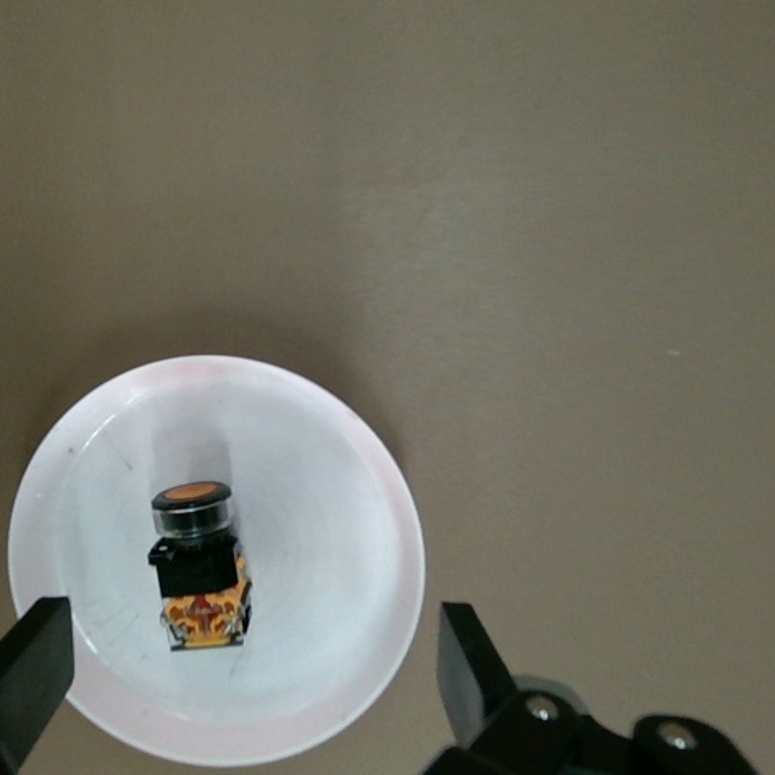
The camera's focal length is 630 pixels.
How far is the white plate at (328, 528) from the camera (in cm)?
27.7
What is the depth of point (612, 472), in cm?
27.6
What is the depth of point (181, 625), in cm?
26.3
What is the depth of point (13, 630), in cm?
13.0
